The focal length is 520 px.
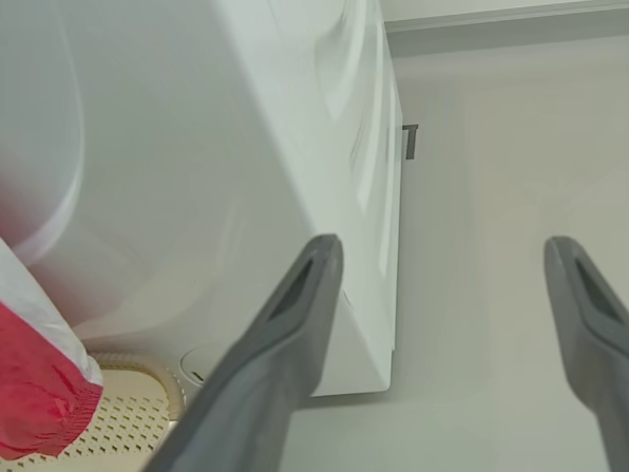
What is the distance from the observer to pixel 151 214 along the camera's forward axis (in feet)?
1.015

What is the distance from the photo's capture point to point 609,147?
63.3 centimetres

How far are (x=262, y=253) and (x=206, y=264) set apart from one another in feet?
0.120

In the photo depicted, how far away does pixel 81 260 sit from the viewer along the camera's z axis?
0.346 metres

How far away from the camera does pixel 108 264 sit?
0.347 metres

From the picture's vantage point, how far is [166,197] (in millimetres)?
298

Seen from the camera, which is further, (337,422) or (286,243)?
(337,422)

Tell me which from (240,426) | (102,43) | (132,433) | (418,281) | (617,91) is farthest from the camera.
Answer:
(617,91)

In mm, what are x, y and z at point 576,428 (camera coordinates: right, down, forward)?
(221, 165, 404)

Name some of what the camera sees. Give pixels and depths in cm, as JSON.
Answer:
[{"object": "basket", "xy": [138, 415], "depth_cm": 45.1}]

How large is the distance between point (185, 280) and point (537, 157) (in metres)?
0.506

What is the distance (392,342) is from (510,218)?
0.778 ft

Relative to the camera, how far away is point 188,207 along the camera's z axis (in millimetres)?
303

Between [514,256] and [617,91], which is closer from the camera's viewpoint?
[514,256]

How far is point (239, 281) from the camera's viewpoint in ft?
1.144

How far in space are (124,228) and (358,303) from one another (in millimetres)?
162

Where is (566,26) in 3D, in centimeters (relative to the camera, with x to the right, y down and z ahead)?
(45.6, -38.8, 88.2)

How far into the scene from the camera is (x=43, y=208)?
1.105 ft
